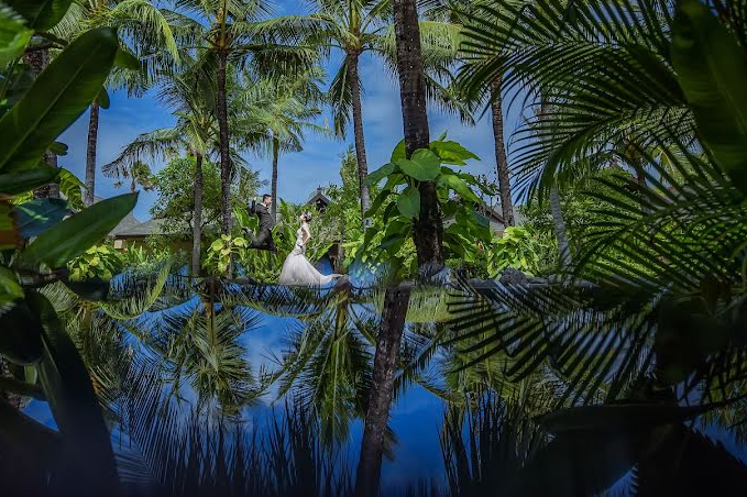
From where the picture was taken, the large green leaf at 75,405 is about 1.82 m away.
